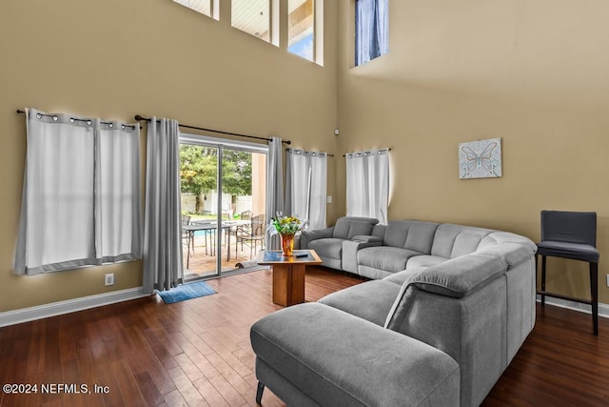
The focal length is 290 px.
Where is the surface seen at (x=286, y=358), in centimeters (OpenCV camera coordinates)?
(-9, 77, 147)

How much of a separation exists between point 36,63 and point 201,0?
2.64 metres

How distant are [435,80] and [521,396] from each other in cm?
421

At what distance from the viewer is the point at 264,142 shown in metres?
5.00

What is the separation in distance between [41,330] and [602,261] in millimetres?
5878

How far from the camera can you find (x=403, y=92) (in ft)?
16.5

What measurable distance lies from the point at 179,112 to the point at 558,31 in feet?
15.8

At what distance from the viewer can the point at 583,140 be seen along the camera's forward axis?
3.33m

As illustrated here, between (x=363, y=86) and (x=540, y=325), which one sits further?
(x=363, y=86)

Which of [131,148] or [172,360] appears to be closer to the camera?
[172,360]

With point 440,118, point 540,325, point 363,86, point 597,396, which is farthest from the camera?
point 363,86

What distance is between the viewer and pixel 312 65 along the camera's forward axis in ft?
18.9

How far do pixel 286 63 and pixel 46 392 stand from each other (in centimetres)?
528

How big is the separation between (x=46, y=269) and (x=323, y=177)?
14.3ft

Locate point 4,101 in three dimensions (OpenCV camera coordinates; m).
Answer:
(-2.98, -1.01, 2.92)

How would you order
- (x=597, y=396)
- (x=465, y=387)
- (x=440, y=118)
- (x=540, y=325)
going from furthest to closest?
(x=440, y=118) → (x=540, y=325) → (x=597, y=396) → (x=465, y=387)

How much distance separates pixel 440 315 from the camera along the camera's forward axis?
1472 millimetres

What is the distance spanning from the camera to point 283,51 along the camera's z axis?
530 cm

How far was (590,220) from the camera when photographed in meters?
3.14

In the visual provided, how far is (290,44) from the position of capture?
5699 mm

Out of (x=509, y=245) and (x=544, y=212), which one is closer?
(x=509, y=245)

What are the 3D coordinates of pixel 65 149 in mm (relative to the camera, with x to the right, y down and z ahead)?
(-2595, -588, 3197)

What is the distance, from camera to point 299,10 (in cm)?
602
